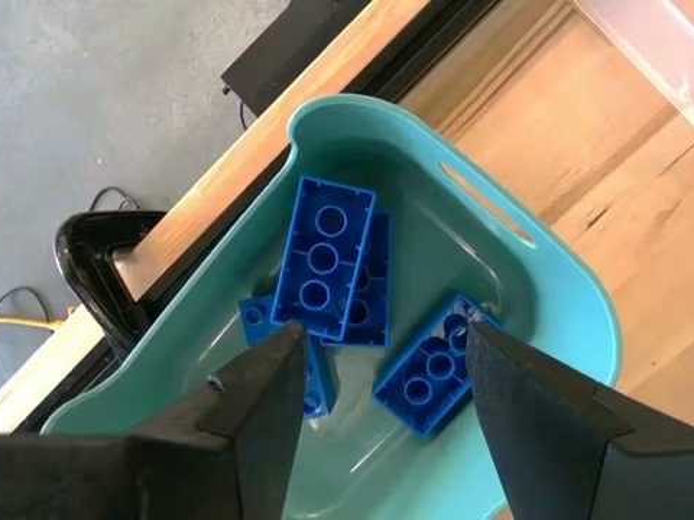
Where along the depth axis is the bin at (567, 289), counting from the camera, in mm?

172 millimetres.

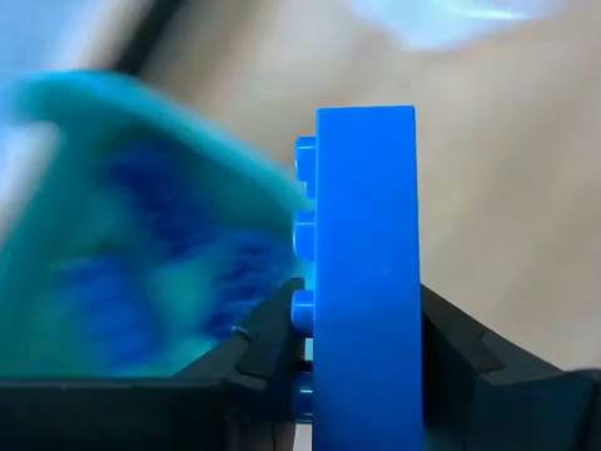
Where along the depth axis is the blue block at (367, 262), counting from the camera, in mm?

74 millimetres.

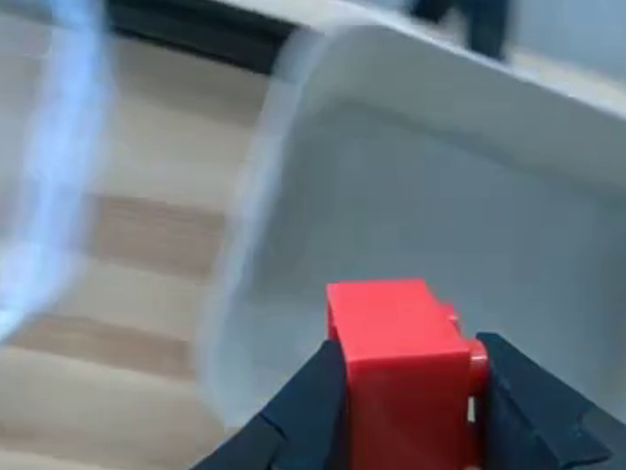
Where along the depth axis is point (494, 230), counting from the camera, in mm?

277 millimetres.

